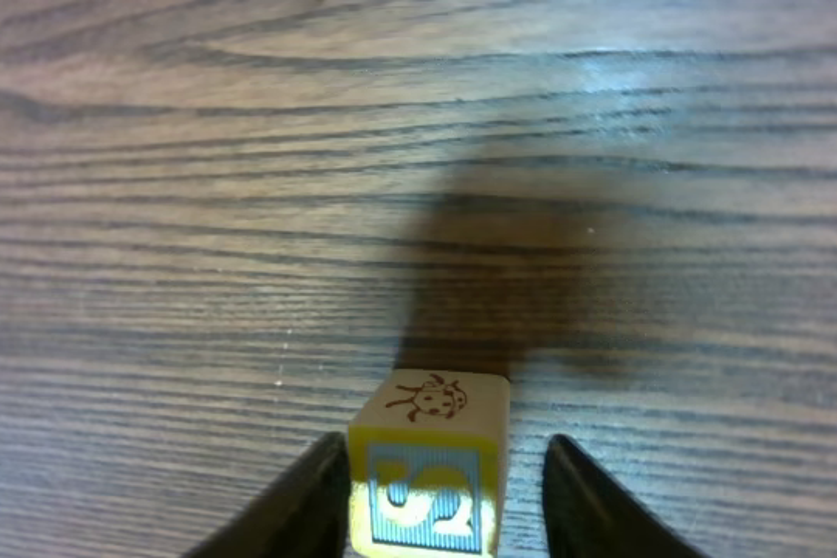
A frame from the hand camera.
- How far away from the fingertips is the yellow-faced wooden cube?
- About 0.3 inches
